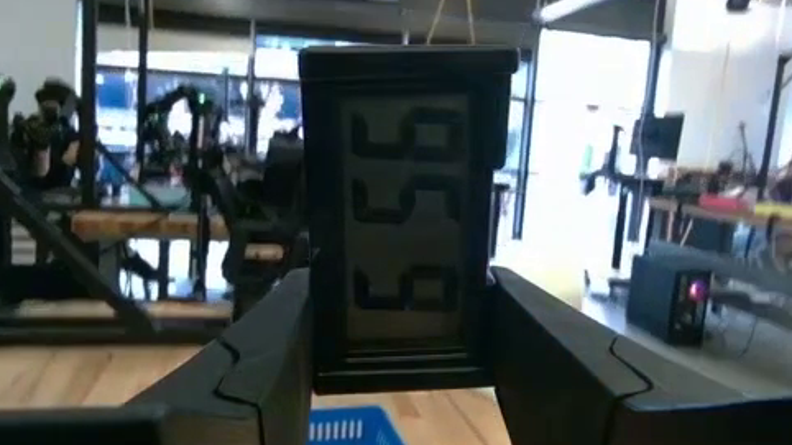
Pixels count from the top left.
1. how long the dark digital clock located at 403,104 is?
2.1 inches
